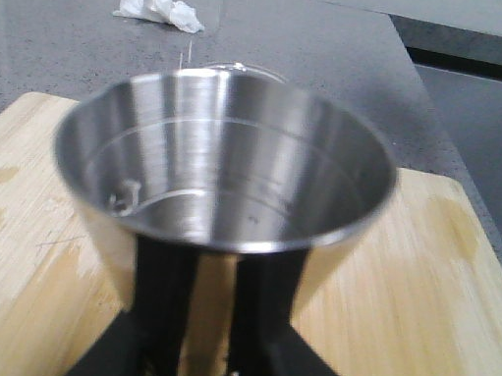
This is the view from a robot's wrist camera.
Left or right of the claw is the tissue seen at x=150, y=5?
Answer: left
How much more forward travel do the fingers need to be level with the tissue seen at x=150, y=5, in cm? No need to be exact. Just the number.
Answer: 42
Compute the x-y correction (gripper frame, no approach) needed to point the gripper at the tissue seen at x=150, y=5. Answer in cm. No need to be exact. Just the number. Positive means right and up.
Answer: (-4, 7)
